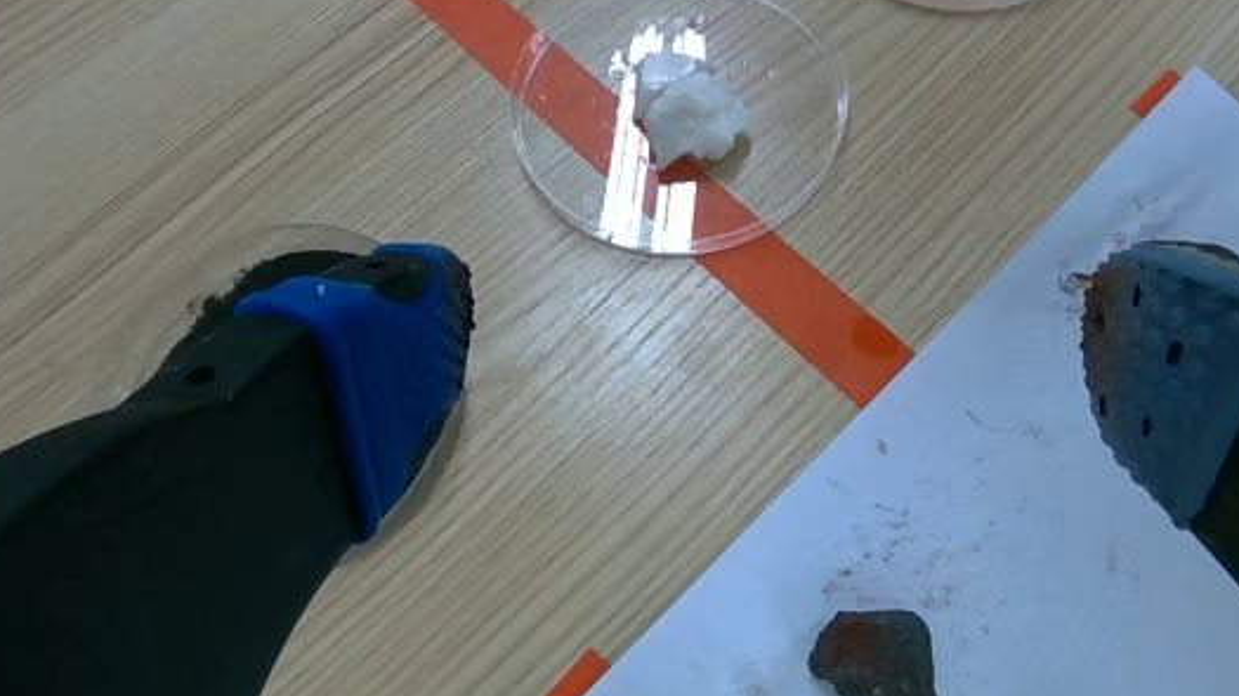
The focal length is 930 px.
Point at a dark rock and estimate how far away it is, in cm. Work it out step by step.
Position in the image: (876, 675)
Edges: (818, 681), (934, 675)
Size in pixels = √((934 - 818)² + (681 - 675)²) = 116 px
Actual size ≈ 2.3 cm
Depth = focal length × actual size / size in pixels = 930 × 2.3 / 116 = 18.4 cm
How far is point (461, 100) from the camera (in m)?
0.264
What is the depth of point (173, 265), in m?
0.246
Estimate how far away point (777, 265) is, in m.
0.239
